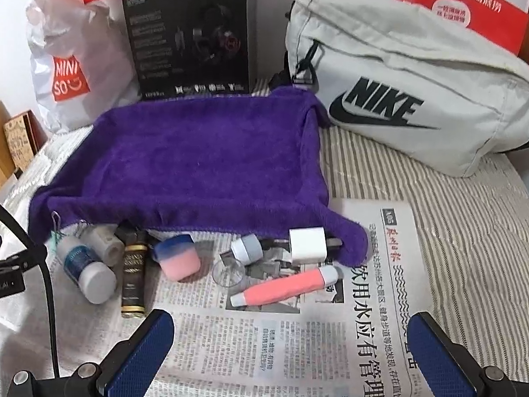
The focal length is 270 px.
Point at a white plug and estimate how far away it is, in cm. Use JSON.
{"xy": [307, 246], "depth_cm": 21.9}
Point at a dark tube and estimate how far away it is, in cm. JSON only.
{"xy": [134, 276], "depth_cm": 20.7}
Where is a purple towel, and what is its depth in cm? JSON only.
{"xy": [195, 163], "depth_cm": 30.8}
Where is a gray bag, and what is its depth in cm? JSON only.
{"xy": [414, 95], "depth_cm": 26.6}
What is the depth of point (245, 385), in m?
0.17
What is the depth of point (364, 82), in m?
0.29
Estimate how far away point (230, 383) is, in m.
0.17
